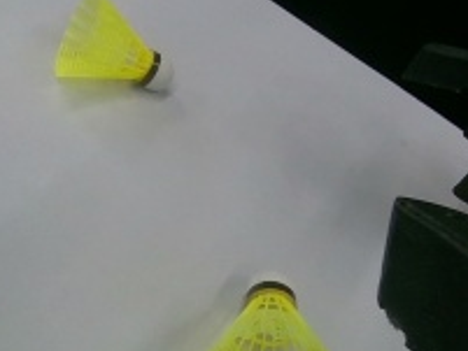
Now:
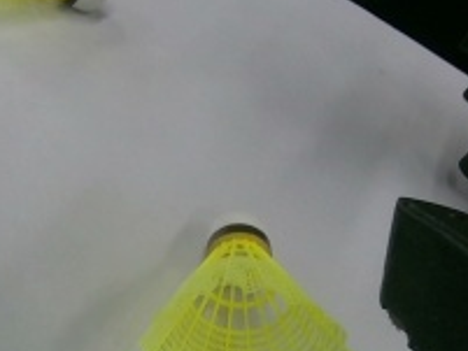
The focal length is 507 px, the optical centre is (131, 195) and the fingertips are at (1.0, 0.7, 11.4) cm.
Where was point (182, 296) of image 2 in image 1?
[227, 334]
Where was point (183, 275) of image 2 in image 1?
[227, 316]
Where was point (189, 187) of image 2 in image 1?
[234, 246]
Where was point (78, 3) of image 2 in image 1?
[149, 85]
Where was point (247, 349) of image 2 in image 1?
out of view
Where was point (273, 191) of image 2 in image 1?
[301, 253]
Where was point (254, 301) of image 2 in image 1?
[281, 342]
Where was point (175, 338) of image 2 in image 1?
out of view
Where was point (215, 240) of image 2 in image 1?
[253, 292]
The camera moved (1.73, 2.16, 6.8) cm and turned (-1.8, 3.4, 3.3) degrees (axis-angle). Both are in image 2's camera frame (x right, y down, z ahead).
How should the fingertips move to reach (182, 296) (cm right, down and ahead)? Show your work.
Same point in image 1: (227, 334)
Lens distortion: small
With the camera's turn undone = (227, 334) rotated by (1.8, -3.4, -3.3) degrees = (203, 311)
Shift in x = 203 - 182 = 21 px
Pixels from centre = 203 - 131 = 72 px
Depth = (focal length * move right - pixels from centre * move ahead) / shift = (507 * 1.73 - 72 * 6.8) / 21 = (877.11 - 489.6) / 21 = 387.51 / 21 = 18.5 cm
Right of the camera = (x - centre x) * depth / focal length = (182 - 131) * 18.5 / 507 = 1.9 cm
Down from the camera = (y - centre y) * depth / focal length = (296 - 195) * 18.5 / 507 = 3.7 cm
From the fingertips = (right, down, depth) - fingertips = (1.9, 3.7, 18.5) - (1.0, 0.7, 11.4) = (0.9, 3.0, 7.1) cm
Would closing now pinch that exact spot? no
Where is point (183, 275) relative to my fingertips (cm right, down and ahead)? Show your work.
Same point in image 1: (227, 316)
Lens distortion: small
With the camera's turn undone = (227, 316) rotated by (1.8, -3.4, -3.3) degrees = (202, 293)
Shift in x = 202 - 183 = 19 px
Pixels from centre = 202 - 131 = 71 px
Depth = (focal length * move right - pixels from centre * move ahead) / shift = (507 * 1.73 - 71 * 6.8) / 19 = (877.11 - 482.8) / 19 = 394.31 / 19 = 20.8 cm
Right of the camera = (x - centre x) * depth / focal length = (183 - 131) * 20.8 / 507 = 2.1 cm
Down from the camera = (y - centre y) * depth / focal length = (275 - 195) * 20.8 / 507 = 3.3 cm
From the fingertips = (right, down, depth) - fingertips = (2.1, 3.3, 20.8) - (1.0, 0.7, 11.4) = (1.1, 2.6, 9.4) cm
Would closing now pinch that exact spot? no
